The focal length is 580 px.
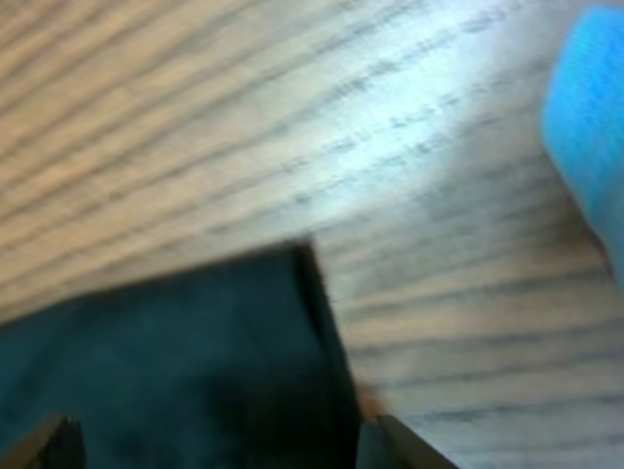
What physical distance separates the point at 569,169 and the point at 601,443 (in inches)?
2.38

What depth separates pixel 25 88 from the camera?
0.526 ft

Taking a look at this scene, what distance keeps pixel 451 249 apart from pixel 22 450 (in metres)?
0.098

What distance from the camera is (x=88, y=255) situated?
0.537 ft

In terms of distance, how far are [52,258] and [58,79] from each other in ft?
0.175

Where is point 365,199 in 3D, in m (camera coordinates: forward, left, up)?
(0.140, -0.012, 0.008)

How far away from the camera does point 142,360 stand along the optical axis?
163 mm

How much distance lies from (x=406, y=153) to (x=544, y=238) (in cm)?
3.4

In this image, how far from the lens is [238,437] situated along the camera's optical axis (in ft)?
0.523

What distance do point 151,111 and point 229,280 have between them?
5.0cm

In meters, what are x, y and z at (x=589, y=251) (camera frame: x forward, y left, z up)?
(0.129, -0.056, -0.003)

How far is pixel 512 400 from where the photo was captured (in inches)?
5.46

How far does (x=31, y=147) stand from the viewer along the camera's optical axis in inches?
6.42

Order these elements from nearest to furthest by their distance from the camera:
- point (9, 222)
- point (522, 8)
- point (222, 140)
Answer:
point (522, 8)
point (222, 140)
point (9, 222)

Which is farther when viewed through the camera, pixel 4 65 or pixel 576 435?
pixel 4 65

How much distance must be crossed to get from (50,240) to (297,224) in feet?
0.258

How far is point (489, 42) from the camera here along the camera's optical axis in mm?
127

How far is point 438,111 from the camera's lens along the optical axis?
0.132 m

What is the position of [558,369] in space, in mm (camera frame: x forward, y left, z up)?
(135, -52, -29)

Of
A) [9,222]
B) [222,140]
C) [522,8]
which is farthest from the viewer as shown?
[9,222]

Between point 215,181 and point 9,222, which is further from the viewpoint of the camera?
point 9,222

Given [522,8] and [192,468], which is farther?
[192,468]

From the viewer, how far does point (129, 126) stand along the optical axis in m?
0.153
